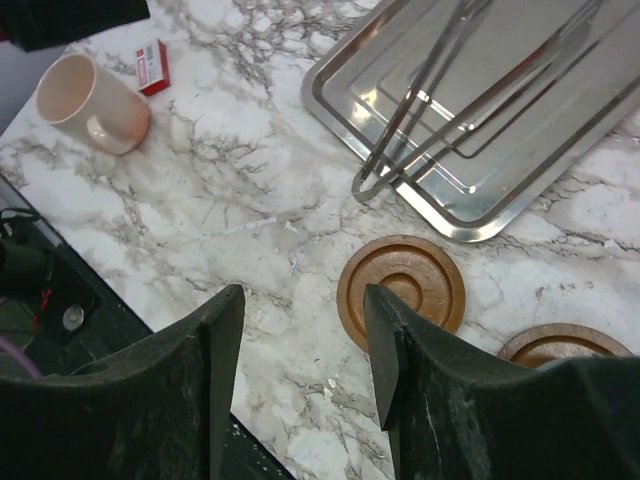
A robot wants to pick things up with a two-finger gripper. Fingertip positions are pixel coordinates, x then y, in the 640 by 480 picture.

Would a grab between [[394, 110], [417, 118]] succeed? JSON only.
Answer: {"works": true}

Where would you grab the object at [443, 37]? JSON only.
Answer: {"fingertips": [[396, 101], [423, 111]]}

